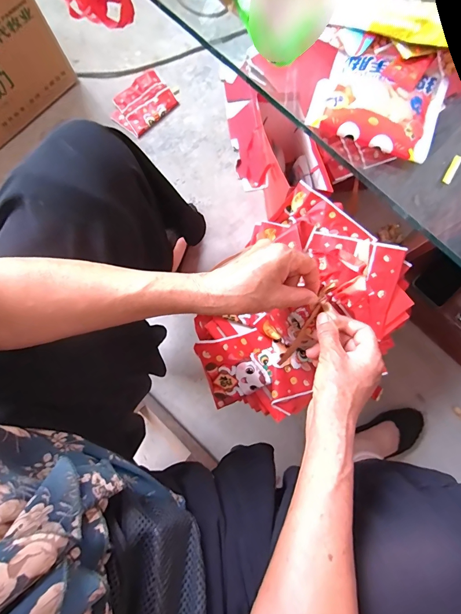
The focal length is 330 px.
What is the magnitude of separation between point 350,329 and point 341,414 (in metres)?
0.110

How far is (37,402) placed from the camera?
332 millimetres

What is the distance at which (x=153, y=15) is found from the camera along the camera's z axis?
90.5 centimetres

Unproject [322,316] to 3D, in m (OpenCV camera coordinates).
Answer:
(0.103, 0.011, 0.365)

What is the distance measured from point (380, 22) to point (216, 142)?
23.01 inches

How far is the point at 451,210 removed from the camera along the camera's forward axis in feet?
4.006

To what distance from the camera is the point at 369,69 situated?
32.7 cm

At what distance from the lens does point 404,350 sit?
778 millimetres

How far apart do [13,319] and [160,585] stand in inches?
9.75

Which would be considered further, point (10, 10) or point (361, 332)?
point (10, 10)

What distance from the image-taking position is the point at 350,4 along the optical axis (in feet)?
1.074

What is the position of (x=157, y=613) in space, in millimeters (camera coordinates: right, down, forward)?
(-57, 239, 254)

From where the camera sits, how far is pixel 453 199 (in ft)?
3.917

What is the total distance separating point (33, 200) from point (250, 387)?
1.181 feet

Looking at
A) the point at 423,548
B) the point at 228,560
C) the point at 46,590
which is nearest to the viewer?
the point at 46,590

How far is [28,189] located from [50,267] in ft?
0.268

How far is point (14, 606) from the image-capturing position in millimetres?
172

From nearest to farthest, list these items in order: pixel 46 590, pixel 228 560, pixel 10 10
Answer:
pixel 46 590, pixel 228 560, pixel 10 10

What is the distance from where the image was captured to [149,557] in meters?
0.267

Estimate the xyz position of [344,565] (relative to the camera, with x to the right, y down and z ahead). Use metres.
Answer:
(0.085, 0.193, 0.243)

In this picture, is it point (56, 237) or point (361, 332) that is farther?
point (361, 332)

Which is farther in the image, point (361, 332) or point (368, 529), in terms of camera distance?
point (361, 332)

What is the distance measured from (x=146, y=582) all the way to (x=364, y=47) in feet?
1.743
